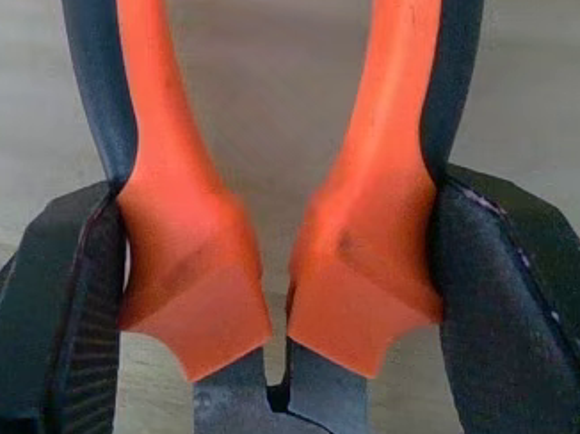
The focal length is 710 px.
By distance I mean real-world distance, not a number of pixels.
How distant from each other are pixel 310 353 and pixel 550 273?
3.3cm

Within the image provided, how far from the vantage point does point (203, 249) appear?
8.4 centimetres

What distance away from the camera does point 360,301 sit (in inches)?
3.47

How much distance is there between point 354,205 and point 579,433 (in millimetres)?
32

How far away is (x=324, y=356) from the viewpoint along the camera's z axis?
0.093 metres

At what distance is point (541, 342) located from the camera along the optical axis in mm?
70

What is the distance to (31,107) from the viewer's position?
11.7 cm

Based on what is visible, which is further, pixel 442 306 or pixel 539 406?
pixel 442 306

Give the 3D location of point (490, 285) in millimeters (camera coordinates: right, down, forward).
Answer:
(21, 7, 79)

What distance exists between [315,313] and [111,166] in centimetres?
3.1

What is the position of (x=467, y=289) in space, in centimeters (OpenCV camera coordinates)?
(2.0, 0.8, 8.4)

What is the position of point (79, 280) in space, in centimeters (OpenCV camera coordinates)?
(-2.1, 0.6, 7.0)

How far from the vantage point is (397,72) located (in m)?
0.080

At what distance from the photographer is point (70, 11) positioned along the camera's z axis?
0.075 m

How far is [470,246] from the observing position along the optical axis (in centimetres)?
8.3

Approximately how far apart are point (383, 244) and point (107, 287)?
33mm

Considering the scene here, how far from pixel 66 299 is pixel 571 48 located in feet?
0.294

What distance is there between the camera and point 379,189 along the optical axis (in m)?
0.084

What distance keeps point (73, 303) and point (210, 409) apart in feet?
0.112
